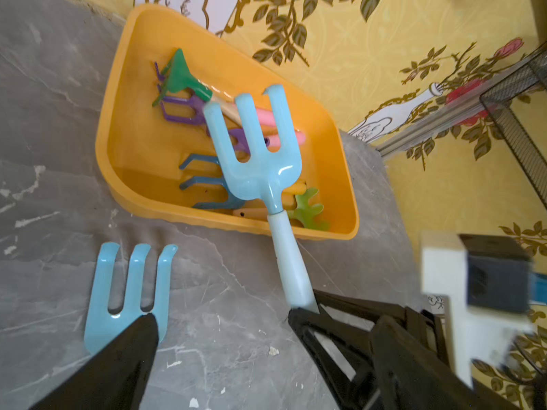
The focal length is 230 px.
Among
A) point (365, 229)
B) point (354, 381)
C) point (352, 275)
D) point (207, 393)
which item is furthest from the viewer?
point (365, 229)

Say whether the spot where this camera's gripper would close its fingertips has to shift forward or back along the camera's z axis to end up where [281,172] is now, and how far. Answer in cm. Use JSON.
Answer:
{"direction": "forward", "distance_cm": 9.3}

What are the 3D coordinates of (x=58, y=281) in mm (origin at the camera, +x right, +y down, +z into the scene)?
(-179, 60, 182)

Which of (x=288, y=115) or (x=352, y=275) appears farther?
(x=352, y=275)

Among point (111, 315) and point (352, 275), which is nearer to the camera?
point (111, 315)

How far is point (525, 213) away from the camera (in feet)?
1.760

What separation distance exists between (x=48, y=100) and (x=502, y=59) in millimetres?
816

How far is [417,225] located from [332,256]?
418mm

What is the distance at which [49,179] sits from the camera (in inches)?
7.79

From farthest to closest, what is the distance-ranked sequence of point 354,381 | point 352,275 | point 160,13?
point 352,275 > point 160,13 > point 354,381

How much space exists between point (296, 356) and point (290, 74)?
45.9 cm

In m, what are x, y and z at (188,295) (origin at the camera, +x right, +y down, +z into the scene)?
(-0.092, 0.090, 0.243)

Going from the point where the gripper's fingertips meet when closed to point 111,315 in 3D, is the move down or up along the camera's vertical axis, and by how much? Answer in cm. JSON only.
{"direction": "down", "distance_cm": 4.1}

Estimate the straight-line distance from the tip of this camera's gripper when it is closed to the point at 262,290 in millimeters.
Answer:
213

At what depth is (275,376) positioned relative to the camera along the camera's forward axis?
0.277m

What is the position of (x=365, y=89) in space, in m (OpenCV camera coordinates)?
(0.208, -0.250, 0.532)

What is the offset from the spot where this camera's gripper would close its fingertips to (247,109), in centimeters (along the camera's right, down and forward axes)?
(-1.6, -12.0, 8.7)

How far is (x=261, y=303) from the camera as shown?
29.4cm

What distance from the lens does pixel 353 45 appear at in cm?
43.1

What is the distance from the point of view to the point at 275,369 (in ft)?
0.918

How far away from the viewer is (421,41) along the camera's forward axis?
0.447 m

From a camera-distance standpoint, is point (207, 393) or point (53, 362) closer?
point (53, 362)

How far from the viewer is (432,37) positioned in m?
0.444

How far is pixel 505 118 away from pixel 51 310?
85.9cm

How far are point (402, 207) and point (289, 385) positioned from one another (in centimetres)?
61.3

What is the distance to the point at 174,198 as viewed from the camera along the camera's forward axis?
0.871 ft

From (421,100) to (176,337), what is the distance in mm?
708
